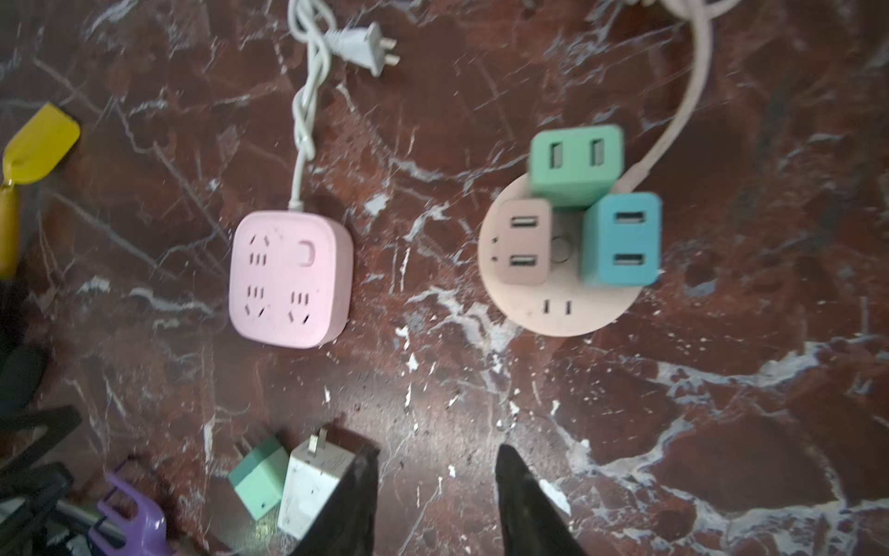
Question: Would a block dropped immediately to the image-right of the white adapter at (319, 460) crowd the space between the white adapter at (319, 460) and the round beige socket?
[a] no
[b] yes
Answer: b

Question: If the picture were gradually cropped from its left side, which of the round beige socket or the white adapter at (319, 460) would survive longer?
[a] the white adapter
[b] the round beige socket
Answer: b

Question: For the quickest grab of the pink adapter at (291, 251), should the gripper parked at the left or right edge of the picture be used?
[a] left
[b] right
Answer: a

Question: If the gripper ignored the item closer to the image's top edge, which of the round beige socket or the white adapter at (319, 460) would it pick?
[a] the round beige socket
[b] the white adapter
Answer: b

